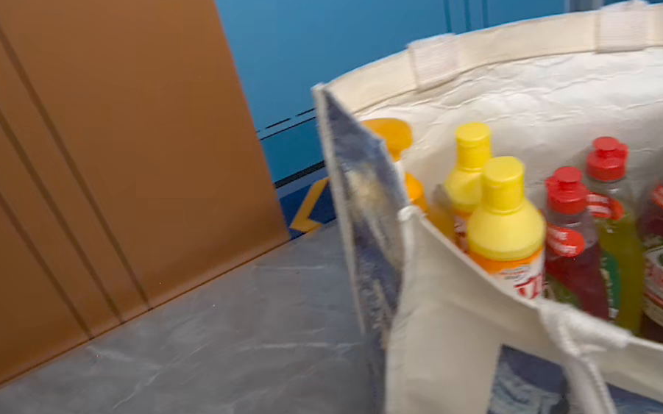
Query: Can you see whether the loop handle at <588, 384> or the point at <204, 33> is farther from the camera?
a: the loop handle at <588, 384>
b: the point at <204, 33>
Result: b
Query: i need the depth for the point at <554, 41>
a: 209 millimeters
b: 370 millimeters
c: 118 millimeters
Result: b
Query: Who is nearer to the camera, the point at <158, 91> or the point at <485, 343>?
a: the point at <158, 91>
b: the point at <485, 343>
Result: b
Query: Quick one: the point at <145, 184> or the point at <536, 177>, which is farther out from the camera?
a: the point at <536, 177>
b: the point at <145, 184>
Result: b
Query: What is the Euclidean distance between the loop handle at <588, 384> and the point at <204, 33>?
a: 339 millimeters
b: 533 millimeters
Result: b
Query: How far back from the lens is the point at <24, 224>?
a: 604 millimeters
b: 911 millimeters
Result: a
